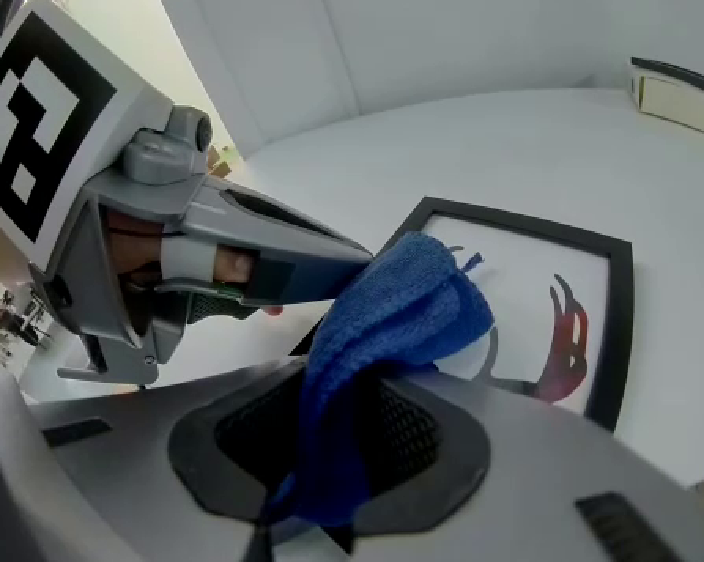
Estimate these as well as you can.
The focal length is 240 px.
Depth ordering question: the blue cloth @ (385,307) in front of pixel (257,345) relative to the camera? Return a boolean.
true
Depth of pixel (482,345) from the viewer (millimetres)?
Around 111 millimetres.
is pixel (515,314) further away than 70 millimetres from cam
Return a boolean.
true
